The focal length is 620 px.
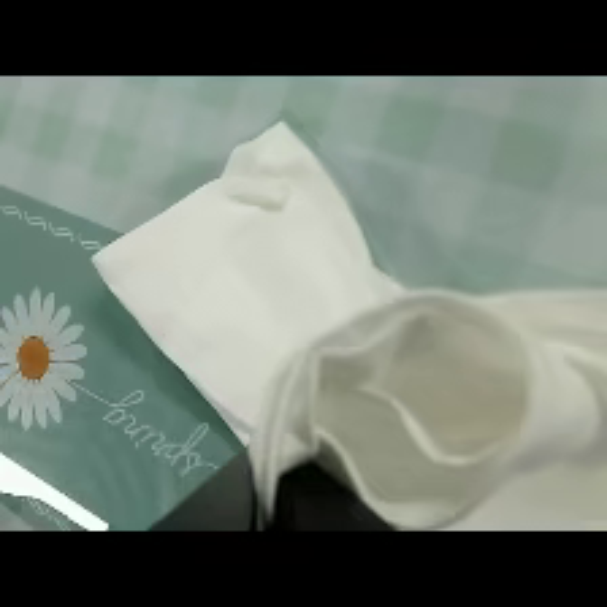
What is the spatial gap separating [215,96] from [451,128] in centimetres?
18.9

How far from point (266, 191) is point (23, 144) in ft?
0.85

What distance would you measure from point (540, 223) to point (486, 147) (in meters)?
0.06

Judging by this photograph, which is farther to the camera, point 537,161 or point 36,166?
point 36,166

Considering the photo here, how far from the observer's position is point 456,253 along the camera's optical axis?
1.303ft

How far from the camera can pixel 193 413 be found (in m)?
0.48

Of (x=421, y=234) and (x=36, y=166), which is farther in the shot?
(x=36, y=166)

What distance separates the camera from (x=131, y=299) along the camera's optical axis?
18.17 inches

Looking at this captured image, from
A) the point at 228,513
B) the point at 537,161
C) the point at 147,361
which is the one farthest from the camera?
the point at 147,361

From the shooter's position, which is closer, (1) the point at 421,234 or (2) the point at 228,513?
(2) the point at 228,513

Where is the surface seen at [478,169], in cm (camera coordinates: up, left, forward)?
(10.7, -13.7, 39.7)

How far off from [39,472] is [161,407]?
0.14 m

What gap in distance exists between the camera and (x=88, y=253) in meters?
0.54

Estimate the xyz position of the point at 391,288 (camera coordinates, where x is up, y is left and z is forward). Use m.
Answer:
(0.033, -0.086, 0.415)

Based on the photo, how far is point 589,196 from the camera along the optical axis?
0.37 meters

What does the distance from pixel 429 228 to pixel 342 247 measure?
0.06 metres

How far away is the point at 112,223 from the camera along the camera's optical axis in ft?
1.73

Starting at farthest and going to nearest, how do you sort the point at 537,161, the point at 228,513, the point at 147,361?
the point at 147,361
the point at 537,161
the point at 228,513

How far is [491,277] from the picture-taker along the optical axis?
38.7 cm

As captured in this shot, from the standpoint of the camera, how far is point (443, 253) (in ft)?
1.31

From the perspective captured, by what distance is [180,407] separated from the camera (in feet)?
1.61

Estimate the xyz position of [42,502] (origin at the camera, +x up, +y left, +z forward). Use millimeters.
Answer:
(-146, 195, 548)

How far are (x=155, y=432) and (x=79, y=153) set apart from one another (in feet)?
0.84
